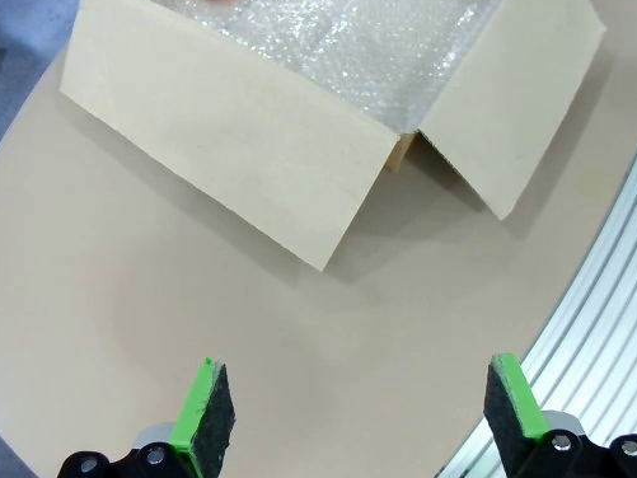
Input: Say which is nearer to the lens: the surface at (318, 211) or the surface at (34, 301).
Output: the surface at (318, 211)
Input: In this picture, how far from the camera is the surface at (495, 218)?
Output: 15.7 inches
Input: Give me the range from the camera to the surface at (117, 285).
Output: 16.5 inches
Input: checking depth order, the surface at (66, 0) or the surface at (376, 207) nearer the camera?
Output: the surface at (376, 207)
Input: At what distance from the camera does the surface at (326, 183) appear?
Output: 13.5 inches
